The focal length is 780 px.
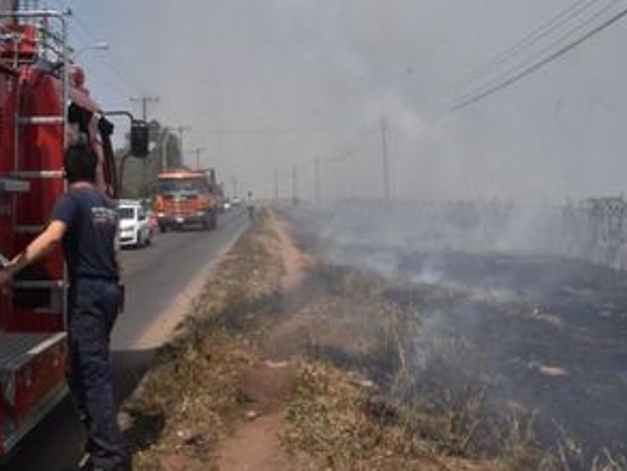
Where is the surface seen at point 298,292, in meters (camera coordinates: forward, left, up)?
(15.57, 0.30, -1.10)

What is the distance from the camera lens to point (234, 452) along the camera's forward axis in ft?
19.1

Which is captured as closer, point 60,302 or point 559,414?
point 60,302

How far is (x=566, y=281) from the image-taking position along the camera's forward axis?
19431 millimetres

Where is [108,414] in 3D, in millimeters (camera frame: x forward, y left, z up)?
(4883, 1265, -1088)

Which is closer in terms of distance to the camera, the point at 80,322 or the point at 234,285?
the point at 80,322

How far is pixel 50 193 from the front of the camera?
6050mm

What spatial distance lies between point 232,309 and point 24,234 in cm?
637

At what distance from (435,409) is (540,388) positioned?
7.73 feet

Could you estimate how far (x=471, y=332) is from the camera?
39.5ft

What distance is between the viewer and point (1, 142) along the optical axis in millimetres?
5368

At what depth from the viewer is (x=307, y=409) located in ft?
21.5

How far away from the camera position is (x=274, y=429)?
6.35 metres

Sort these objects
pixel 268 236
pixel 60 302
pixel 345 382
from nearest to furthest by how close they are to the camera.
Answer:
pixel 60 302 < pixel 345 382 < pixel 268 236

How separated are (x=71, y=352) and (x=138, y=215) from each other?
77.6ft

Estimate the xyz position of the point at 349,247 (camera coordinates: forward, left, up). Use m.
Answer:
(30.49, -1.40, -0.42)

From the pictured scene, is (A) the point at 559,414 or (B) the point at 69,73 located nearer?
(B) the point at 69,73

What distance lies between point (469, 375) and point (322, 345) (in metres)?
1.81

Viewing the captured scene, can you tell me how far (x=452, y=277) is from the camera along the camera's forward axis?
20.2 m

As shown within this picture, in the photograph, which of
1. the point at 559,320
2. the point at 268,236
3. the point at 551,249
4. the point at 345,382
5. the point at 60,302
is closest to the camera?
the point at 60,302

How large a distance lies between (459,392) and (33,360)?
15.0 feet

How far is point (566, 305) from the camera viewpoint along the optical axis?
51.1ft

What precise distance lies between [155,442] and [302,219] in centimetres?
5722
